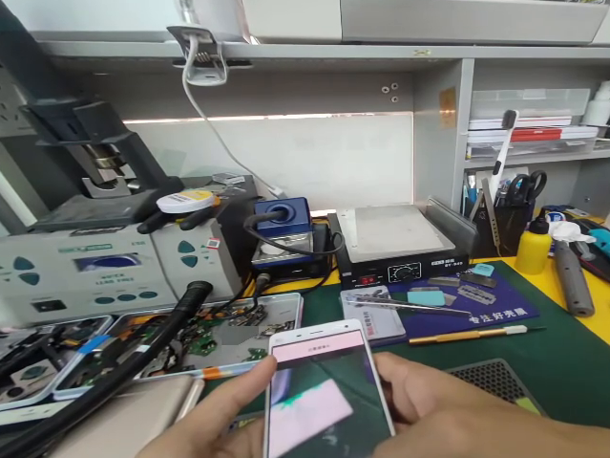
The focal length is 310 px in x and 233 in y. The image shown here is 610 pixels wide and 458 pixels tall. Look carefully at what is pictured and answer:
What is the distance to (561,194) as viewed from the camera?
492 mm

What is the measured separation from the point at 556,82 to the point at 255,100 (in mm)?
475

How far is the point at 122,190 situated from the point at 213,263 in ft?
0.48

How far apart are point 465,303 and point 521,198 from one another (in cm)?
17.9

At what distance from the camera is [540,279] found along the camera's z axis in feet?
1.07

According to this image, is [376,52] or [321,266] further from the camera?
[321,266]

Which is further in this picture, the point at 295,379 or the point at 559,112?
the point at 559,112

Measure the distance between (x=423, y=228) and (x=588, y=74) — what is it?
16.42 inches

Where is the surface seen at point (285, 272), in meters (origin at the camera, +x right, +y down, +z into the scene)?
(-0.019, 0.070, 0.412)

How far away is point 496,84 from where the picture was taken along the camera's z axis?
1.232ft

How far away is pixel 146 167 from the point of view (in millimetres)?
382

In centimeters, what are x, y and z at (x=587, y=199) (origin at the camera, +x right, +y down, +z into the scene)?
(52.7, -6.8, 45.7)

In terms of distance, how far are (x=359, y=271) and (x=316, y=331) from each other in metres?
0.13

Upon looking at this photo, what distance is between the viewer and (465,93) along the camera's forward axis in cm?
30.6

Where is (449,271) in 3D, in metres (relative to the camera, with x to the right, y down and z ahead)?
(0.182, 0.073, 0.364)

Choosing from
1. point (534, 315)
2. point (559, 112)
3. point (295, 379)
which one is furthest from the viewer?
point (559, 112)

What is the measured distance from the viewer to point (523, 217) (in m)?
0.35

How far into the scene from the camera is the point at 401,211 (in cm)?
47.0

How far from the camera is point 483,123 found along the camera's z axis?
33.3cm

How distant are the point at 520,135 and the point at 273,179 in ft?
1.36

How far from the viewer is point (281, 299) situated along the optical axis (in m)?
0.38

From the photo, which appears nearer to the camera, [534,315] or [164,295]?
[534,315]

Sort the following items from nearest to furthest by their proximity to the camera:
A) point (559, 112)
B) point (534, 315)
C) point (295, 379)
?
point (295, 379) < point (534, 315) < point (559, 112)
